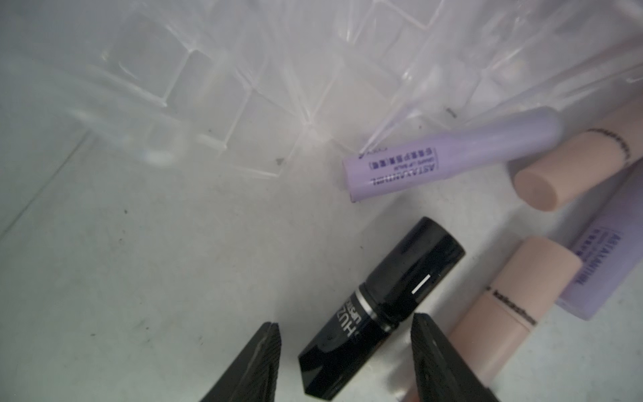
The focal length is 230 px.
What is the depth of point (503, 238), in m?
0.096
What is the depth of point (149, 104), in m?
0.090
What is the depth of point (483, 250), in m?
0.097
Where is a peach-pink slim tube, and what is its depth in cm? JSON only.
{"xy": [487, 335], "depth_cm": 8.3}
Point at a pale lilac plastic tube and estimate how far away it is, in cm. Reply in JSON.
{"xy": [387, 171], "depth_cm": 8.4}
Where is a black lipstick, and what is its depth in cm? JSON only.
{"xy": [427, 253], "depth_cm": 8.4}
